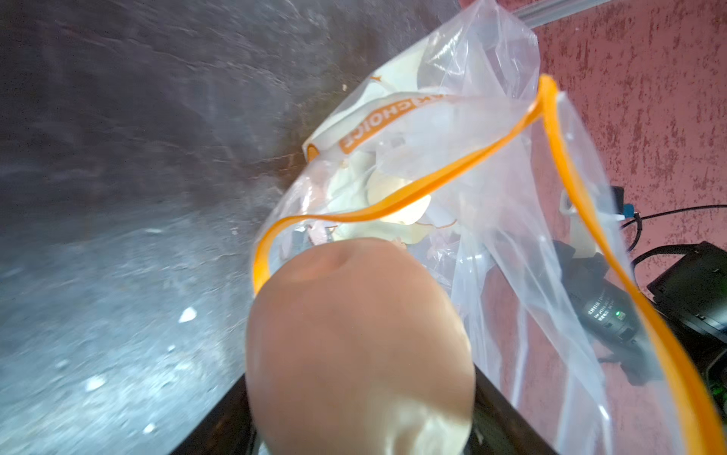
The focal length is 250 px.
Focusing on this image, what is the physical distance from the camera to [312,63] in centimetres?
23.8

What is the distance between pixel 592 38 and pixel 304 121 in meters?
0.67

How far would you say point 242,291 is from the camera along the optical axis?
197 millimetres

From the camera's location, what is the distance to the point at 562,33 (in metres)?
0.56

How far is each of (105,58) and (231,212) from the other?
0.324 ft

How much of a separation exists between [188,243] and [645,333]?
1.311 feet

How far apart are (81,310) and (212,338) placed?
7.2 centimetres

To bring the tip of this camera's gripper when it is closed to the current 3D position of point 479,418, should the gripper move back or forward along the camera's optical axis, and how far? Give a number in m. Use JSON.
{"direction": "back", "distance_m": 0.022}

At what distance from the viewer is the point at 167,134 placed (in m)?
0.15

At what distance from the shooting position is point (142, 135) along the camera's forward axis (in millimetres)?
145

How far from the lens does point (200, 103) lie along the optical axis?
16.8 centimetres

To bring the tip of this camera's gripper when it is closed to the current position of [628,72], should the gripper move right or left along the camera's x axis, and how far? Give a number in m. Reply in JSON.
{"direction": "right", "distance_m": 0.528}

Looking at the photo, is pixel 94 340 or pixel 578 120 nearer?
pixel 94 340

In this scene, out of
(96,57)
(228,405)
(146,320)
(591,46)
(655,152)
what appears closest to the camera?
(228,405)

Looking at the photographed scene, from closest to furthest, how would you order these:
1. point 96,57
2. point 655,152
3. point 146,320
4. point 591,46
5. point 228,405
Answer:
point 228,405 < point 96,57 < point 146,320 < point 655,152 < point 591,46

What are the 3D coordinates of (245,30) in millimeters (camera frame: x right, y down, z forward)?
(-85, -135, 188)

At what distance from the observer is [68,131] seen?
124 mm

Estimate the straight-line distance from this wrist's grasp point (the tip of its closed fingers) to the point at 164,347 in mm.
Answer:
140

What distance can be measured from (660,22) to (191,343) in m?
0.85

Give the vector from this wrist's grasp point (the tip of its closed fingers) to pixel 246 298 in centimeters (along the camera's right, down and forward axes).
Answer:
(-8.9, 0.2, 10.4)

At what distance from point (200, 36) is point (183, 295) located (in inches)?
6.20

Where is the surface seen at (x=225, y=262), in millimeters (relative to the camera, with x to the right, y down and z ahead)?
(-98, 25, 186)

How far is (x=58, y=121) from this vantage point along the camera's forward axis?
0.12 m

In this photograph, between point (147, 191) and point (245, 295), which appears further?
point (245, 295)

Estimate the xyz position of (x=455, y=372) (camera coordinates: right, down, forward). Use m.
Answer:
(0.027, 0.039, 0.072)

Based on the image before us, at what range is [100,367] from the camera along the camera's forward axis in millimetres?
137

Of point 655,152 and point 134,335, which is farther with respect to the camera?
point 655,152
